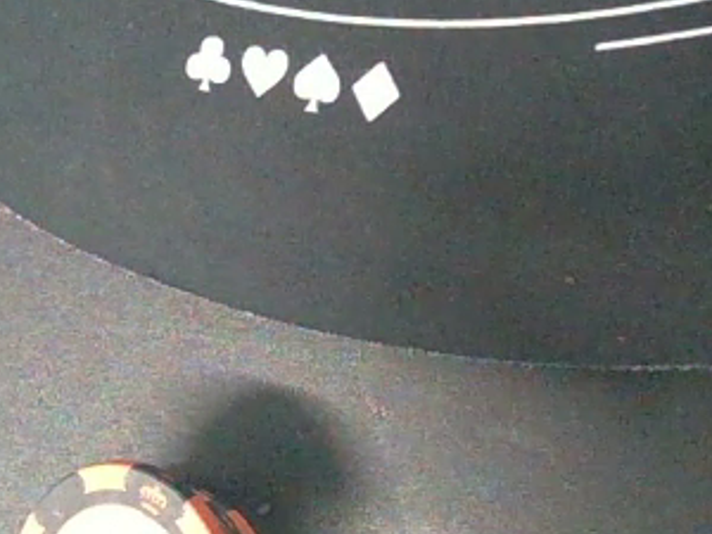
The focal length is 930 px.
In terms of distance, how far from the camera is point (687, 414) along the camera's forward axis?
0.130 metres

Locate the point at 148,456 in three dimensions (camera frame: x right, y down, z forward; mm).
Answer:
(-36, 33, 167)

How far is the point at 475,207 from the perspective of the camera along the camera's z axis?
140mm

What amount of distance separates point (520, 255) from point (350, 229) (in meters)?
0.028

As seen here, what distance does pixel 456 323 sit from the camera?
142mm

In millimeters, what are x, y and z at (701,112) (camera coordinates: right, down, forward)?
(48, -21, 127)

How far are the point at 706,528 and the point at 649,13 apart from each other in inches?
2.83

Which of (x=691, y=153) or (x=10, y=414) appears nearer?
(x=691, y=153)

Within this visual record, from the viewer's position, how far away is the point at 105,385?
171mm

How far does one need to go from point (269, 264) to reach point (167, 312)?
0.075 ft

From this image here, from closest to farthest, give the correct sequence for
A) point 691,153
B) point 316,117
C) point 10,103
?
point 691,153 < point 316,117 < point 10,103

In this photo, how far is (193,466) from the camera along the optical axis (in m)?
0.163

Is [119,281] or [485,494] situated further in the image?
[119,281]

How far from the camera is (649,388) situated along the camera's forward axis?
0.432ft

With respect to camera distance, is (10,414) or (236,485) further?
(10,414)

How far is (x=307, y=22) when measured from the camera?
15.2 centimetres

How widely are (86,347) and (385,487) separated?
0.203ft

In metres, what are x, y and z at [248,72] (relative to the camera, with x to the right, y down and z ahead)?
(-0.018, -0.033, 0.157)

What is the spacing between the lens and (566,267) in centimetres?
13.5

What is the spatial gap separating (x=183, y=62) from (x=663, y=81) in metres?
0.082

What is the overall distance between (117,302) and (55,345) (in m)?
0.016

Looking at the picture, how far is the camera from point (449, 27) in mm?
142

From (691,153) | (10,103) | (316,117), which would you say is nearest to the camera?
(691,153)
